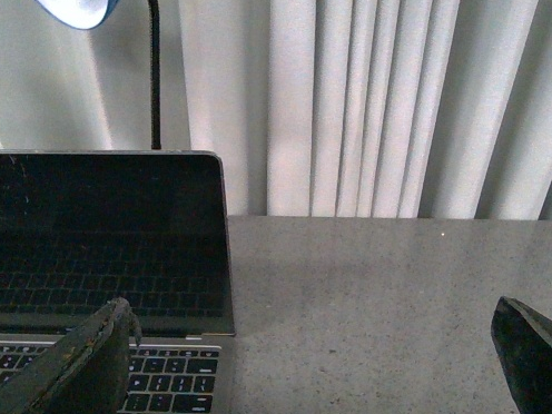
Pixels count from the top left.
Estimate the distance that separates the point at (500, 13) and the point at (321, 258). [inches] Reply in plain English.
Estimated: 13.4 in.
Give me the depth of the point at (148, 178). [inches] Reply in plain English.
The point at (148, 178) sits about 11.9 in away.
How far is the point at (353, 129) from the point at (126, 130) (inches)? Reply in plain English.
Approximately 11.4 in.
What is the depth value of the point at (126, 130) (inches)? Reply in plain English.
That's 22.4 in.
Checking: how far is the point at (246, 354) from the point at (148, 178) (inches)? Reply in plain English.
My estimate is 7.8 in.
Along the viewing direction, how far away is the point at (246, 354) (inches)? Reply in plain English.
Looks like 16.2 in.
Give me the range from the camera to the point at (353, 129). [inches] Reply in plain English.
It's 21.7 in away.
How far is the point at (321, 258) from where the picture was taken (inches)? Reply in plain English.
Roughly 21.3 in.
